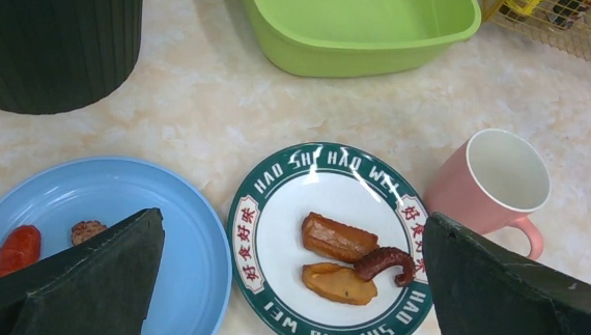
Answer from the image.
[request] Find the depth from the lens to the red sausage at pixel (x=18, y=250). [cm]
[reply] 32.8cm
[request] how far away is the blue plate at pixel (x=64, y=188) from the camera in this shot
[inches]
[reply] 14.6in
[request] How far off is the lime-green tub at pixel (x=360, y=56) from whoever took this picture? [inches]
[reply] 18.4in
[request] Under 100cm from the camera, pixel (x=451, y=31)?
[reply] yes
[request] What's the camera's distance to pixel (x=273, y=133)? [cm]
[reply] 46.7cm
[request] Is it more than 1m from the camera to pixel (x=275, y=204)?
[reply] no
